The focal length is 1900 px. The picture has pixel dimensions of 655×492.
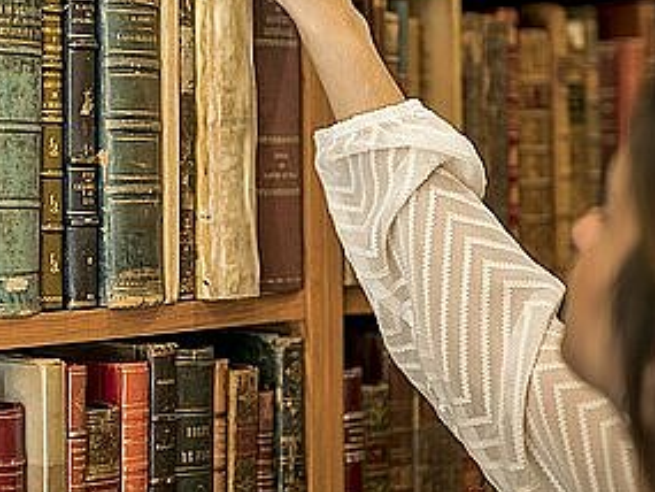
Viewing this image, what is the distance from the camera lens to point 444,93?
1760 millimetres

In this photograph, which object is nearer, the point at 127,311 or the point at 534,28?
the point at 127,311

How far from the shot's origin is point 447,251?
1538mm

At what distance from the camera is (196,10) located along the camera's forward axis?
59.2 inches

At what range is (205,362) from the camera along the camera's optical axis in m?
1.52

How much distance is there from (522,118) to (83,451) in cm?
62

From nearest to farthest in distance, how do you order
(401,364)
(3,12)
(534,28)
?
(3,12) < (401,364) < (534,28)

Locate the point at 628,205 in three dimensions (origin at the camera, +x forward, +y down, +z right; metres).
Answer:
(1.21, -0.03, 0.19)

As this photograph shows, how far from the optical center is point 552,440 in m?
1.55

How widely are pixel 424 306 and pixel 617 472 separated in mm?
202

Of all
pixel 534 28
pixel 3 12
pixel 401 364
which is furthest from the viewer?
pixel 534 28

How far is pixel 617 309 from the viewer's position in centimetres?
117

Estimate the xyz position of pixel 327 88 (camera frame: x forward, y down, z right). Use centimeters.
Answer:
(156, -13, 0)

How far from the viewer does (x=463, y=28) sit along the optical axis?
69.9 inches

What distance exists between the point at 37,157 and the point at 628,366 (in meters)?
0.49

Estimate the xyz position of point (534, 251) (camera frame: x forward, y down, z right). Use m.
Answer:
(1.87, 0.01, 0.20)

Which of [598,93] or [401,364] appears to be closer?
[401,364]

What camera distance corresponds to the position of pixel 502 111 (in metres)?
1.82

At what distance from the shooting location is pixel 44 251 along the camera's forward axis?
1.42m

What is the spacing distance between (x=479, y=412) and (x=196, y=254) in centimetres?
27

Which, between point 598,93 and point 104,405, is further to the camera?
point 598,93

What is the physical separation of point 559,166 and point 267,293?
44 centimetres

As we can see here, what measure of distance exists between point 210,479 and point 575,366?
360mm
